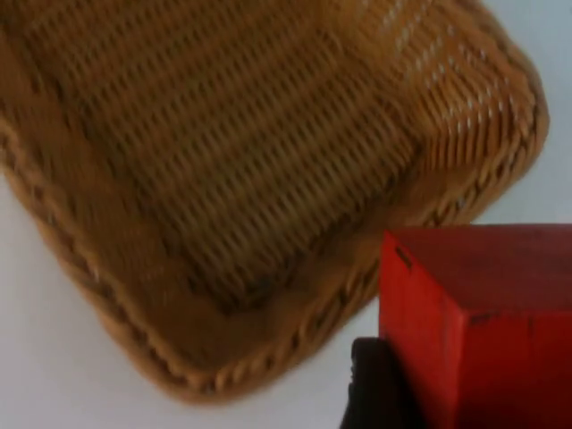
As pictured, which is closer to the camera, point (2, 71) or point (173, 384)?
point (173, 384)

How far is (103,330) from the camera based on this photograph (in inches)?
10.26

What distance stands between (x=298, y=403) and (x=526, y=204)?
0.497 feet

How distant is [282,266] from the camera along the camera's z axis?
26.0 cm

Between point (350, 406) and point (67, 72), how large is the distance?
0.25 metres

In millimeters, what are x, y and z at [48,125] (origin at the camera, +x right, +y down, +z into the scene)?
(-108, -44, 247)

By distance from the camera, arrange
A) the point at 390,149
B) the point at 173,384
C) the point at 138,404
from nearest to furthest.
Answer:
the point at 173,384
the point at 138,404
the point at 390,149

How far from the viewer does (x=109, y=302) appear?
200mm

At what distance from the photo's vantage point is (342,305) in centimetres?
20.3

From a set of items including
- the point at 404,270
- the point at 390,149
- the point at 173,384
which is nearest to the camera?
the point at 404,270

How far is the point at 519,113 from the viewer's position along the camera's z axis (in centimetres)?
22.4

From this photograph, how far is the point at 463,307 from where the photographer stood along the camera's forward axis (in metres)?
0.08

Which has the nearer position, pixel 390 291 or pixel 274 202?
pixel 390 291

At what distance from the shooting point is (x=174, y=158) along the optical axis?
269mm

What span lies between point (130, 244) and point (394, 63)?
152 millimetres

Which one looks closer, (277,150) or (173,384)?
(173,384)

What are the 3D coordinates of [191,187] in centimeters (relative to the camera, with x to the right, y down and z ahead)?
(-4.8, -1.8, 26.6)

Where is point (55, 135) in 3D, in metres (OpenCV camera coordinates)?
(-0.104, -0.040, 0.247)

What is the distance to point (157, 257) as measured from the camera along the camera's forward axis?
0.25 metres

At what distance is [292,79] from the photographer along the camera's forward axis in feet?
0.93

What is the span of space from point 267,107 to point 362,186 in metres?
0.06

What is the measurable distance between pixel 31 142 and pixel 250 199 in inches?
3.83

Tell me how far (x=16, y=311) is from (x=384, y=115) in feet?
0.66
